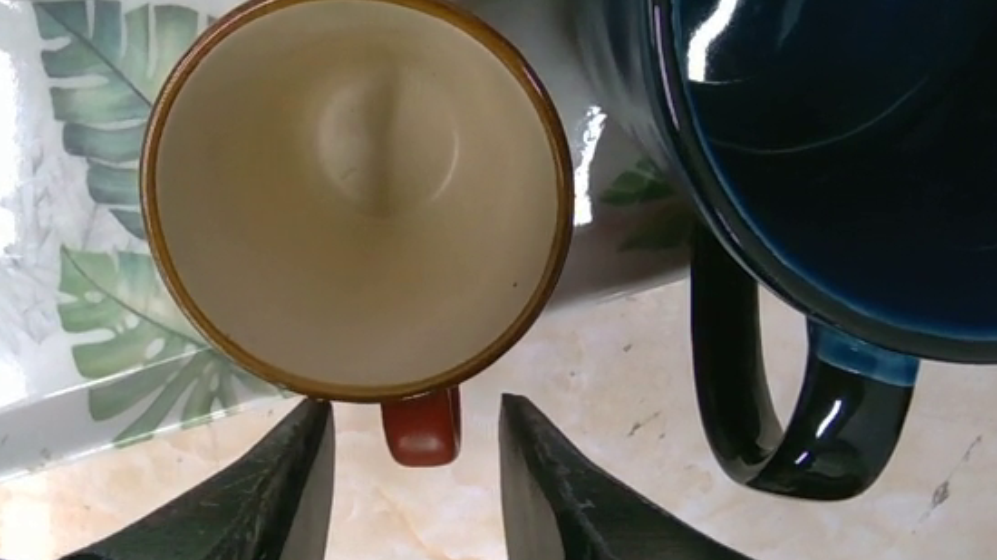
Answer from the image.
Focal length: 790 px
**On screen, must the orange handle move down or up to reach the mug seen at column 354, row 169?
[A] up
[B] down**
A

**If the gripper fingers can only open to 41 millimetres, is the mug too wide to fit between them?
[A] No
[B] Yes**
B

